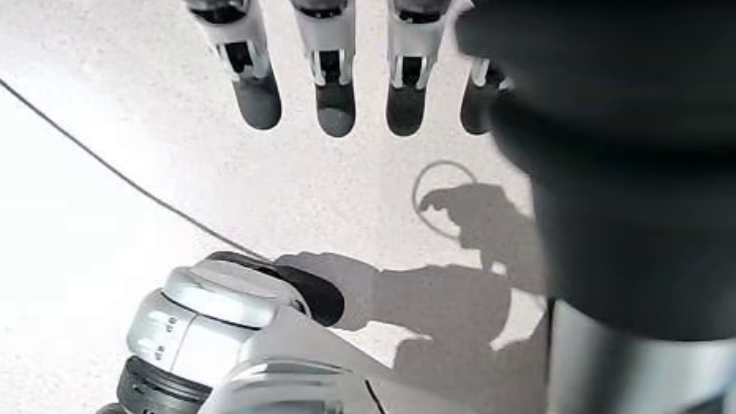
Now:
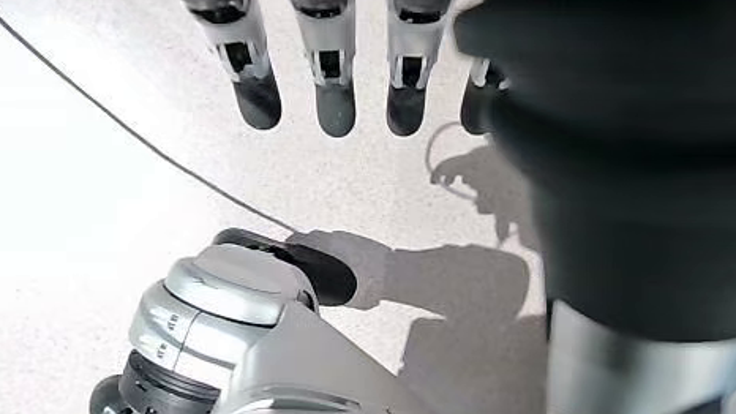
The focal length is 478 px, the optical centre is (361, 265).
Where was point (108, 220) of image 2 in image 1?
[96, 254]
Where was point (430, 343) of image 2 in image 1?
[418, 364]
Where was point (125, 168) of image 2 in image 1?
[112, 202]
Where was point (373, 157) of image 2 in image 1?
[356, 178]
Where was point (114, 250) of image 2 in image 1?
[103, 283]
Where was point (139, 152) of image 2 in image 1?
[126, 186]
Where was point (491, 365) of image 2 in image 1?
[485, 378]
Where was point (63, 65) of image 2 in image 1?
[50, 106]
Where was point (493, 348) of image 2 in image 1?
[485, 360]
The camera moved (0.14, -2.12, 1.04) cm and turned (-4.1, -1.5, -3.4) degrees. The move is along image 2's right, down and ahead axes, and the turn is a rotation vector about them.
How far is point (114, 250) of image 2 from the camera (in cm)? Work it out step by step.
Match in image 1: (103, 283)
Lens distortion: small
Corrected for the turn = (103, 283) rotated by (4.1, 1.5, 3.4) degrees = (119, 234)
Shift in y = 234 - 250 = -16 px
Pixels from centre = 234 - 265 = -31 px
Depth = (focal length * move down - pixels from centre * move ahead) / shift = (478 * (-2.12) - (-31) * 1.04) / (-16) = (-1013.36 - (-32.24)) / (-16) = -981.12 / (-16) = 61.3 cm
